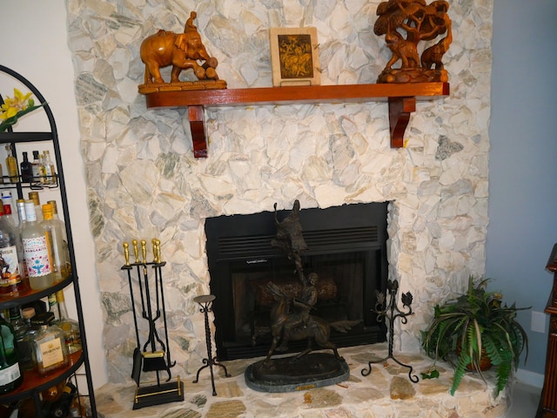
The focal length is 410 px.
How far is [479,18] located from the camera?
2100mm

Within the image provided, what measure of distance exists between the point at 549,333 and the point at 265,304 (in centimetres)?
135

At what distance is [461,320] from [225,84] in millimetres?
1585

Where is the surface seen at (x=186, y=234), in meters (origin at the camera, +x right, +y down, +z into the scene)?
(-0.46, 0.13, 2.04)

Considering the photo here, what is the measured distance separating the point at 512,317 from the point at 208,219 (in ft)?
5.23

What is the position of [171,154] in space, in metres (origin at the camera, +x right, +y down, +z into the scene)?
(-0.52, -0.26, 1.98)

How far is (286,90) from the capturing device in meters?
1.79

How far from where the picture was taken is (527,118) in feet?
6.96

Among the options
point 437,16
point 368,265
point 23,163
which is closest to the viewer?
point 23,163

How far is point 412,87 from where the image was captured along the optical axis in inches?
73.2

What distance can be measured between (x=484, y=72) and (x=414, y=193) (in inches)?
28.7

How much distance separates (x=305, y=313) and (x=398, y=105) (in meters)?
1.10

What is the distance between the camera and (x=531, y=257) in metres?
2.21

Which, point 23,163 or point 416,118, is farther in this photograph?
point 416,118

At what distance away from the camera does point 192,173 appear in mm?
2004

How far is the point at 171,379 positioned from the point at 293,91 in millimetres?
1565

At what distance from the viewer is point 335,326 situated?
207 centimetres

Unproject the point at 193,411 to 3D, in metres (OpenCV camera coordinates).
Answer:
(-0.39, 0.93, 1.88)

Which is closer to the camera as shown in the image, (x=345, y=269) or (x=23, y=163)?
(x=23, y=163)

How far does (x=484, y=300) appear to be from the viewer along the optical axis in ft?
6.81

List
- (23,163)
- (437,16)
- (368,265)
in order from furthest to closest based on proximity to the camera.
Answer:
(368,265) → (437,16) → (23,163)

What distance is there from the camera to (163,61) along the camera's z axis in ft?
5.77
